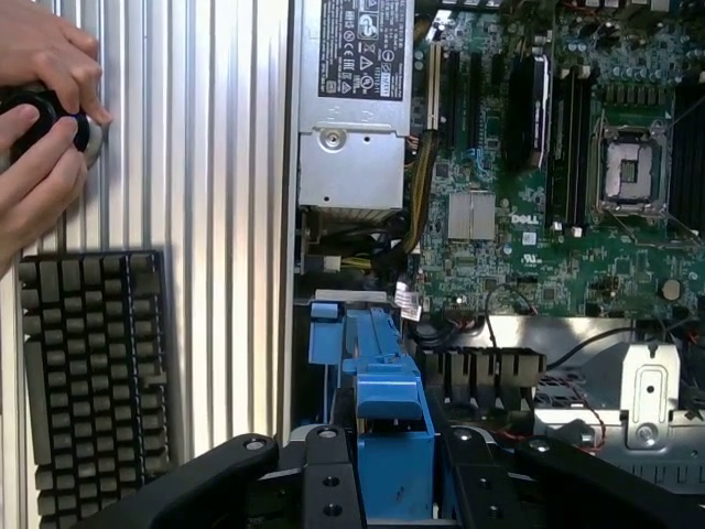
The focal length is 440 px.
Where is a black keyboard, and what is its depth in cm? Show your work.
Location: (94, 325)
Opposite edges: (28, 393), (166, 385)
Span in the image = √((166 - 28)² + (393 - 385)²) = 138 px
Real span ≈ 12.0 cm
Distance = focal length × real span / span in the image = 440 × 12.0 / 138 = 38.3 cm
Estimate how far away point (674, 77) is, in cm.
41.6
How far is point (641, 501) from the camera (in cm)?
7.9
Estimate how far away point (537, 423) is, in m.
0.343
